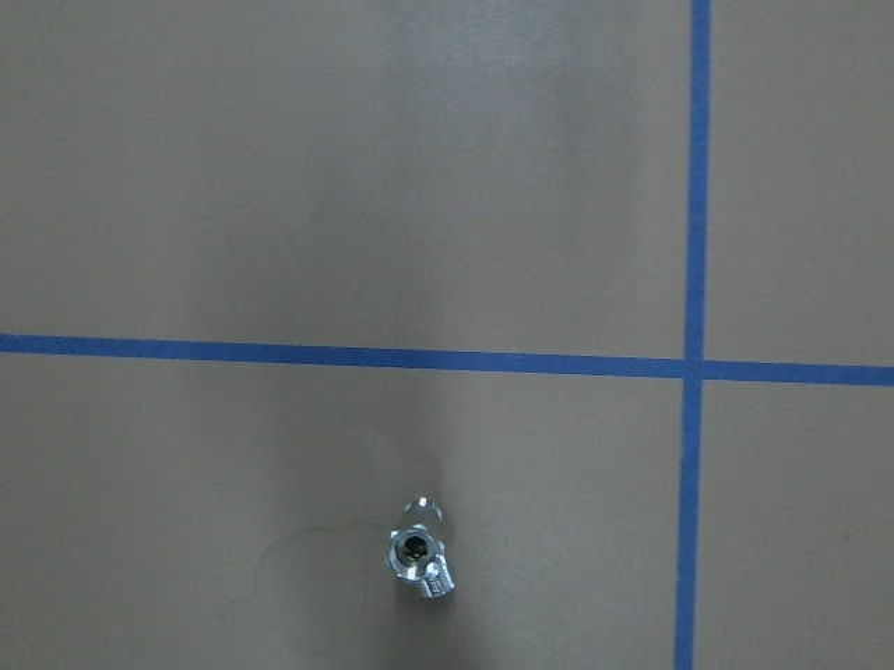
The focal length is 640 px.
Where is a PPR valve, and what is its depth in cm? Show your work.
Location: (416, 559)
Endpoints: (389, 554), (443, 545)
Size in the image = √((443 - 389)² + (554 - 545)²) = 55 px
Real size ≈ 2.4 cm
Distance from the camera = focal length × real size / size in the image = 640 × 2.4 / 55 = 27.9 cm
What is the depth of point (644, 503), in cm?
34.2
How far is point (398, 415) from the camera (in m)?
0.346
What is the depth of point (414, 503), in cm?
34.4
